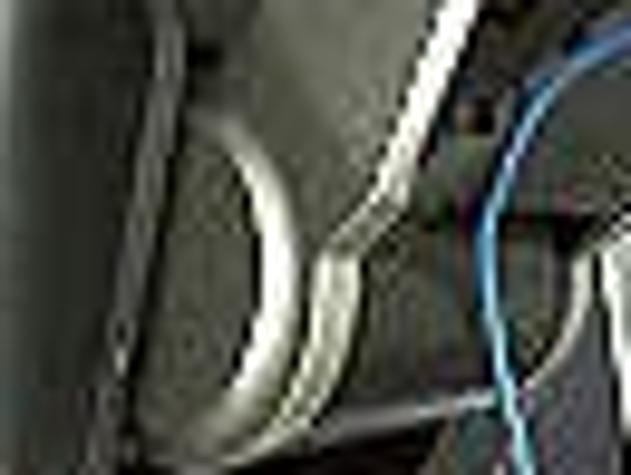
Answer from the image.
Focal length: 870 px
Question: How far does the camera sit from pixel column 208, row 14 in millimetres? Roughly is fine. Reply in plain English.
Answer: Pixel column 208, row 14 sits 375 millimetres from the camera.

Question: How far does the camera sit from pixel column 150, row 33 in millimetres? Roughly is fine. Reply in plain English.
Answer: Pixel column 150, row 33 sits 256 millimetres from the camera.

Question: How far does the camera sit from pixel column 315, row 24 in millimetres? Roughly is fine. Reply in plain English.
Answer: Pixel column 315, row 24 sits 248 millimetres from the camera.

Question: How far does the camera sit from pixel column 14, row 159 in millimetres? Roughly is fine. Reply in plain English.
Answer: Pixel column 14, row 159 sits 264 millimetres from the camera.

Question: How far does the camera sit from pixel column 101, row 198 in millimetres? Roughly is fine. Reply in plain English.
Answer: Pixel column 101, row 198 sits 262 millimetres from the camera.

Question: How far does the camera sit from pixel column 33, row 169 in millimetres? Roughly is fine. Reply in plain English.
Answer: Pixel column 33, row 169 sits 266 millimetres from the camera.

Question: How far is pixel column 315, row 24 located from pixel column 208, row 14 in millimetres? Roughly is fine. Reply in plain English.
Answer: The distance of pixel column 315, row 24 from pixel column 208, row 14 is about 139 millimetres.

